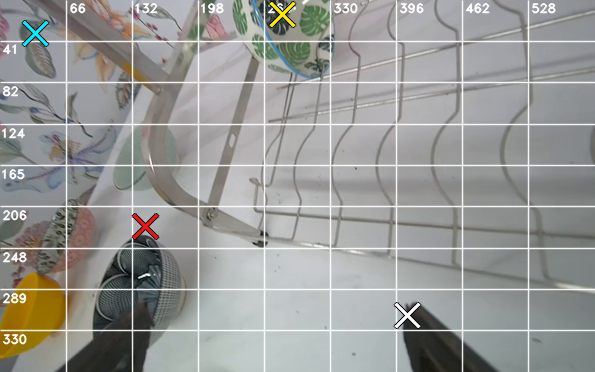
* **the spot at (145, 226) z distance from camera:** 39 cm
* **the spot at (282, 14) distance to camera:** 26 cm
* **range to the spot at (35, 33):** 47 cm
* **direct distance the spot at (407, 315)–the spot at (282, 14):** 27 cm
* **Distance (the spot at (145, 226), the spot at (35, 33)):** 47 cm
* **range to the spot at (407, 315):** 10 cm
